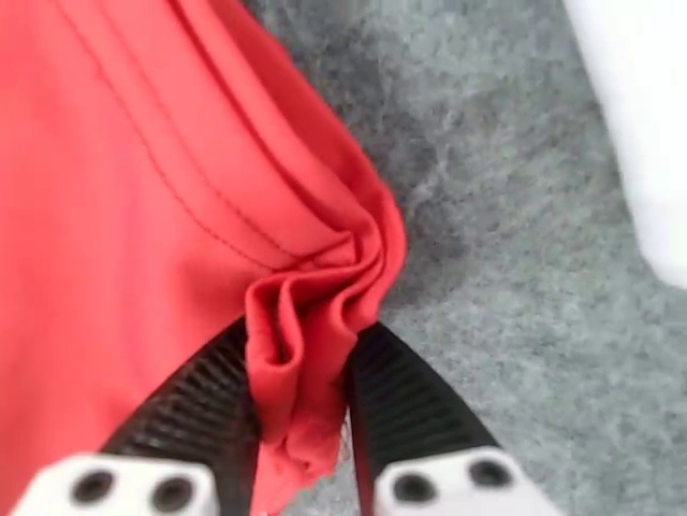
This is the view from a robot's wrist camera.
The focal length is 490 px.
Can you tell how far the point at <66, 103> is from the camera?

114 mm

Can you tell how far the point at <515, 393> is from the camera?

128 mm

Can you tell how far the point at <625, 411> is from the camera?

125 mm

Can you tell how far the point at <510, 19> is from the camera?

101 mm

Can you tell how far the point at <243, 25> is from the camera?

103 mm

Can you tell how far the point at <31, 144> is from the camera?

117 mm

